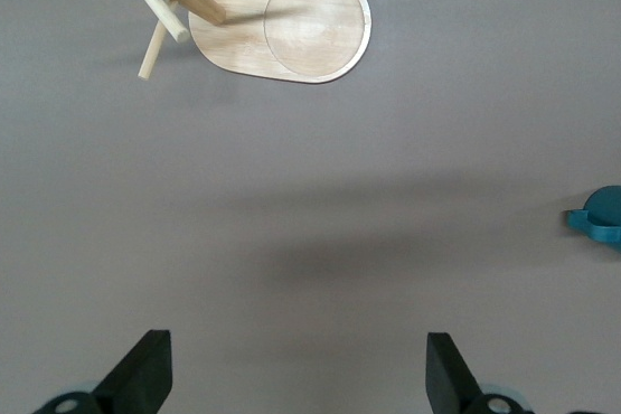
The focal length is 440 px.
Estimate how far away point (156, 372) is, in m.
0.137
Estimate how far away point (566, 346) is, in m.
0.582
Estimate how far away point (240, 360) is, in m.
0.603
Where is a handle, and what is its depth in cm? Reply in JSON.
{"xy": [601, 233], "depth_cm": 47.6}
